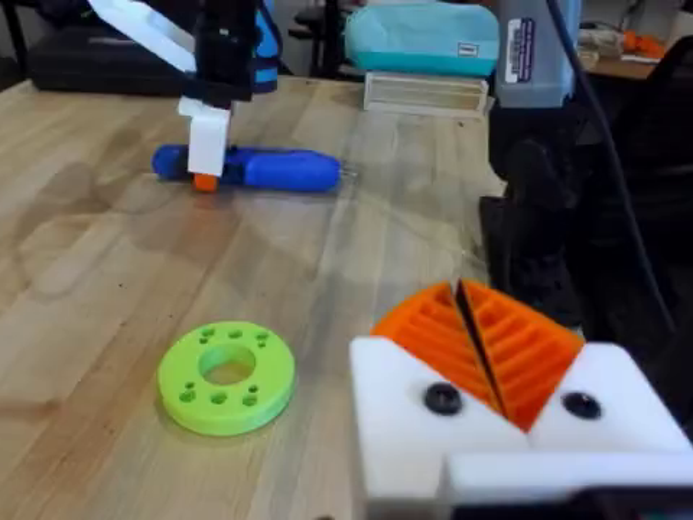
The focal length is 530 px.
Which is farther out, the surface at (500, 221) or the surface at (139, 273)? surface at (500, 221)
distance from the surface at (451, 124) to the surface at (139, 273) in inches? 21.0
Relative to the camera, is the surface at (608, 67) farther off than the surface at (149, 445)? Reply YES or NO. YES
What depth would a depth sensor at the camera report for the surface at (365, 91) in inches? 32.2
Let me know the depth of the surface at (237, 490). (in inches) 11.5
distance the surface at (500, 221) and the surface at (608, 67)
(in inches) 44.0
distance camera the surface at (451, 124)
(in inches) 31.5
